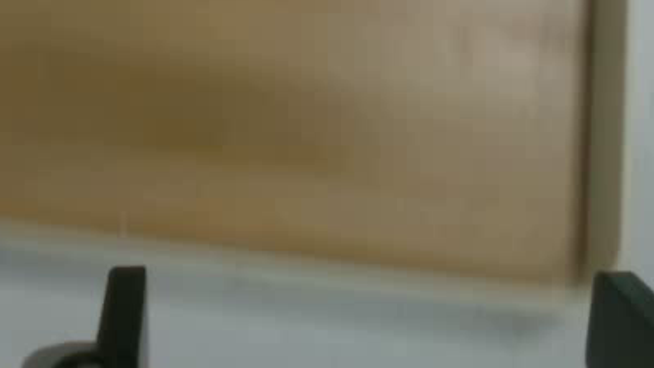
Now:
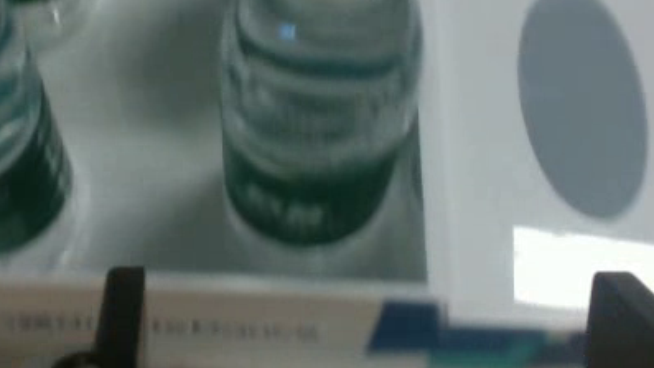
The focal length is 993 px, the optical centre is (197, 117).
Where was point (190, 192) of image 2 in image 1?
out of view
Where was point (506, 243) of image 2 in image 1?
out of view
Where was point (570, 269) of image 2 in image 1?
out of view
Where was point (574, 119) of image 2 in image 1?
out of view
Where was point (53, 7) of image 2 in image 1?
out of view
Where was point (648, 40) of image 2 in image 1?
out of view
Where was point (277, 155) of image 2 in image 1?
out of view
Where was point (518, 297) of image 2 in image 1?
out of view
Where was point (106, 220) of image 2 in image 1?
out of view
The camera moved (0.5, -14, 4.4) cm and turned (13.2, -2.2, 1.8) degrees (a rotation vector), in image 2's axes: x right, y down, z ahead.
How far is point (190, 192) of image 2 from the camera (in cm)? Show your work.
In image 1: out of view, so can't triangulate
Depth ≈ 40.0 cm
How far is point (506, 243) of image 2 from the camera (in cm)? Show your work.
In image 1: out of view, so can't triangulate
Depth ≈ 31.0 cm
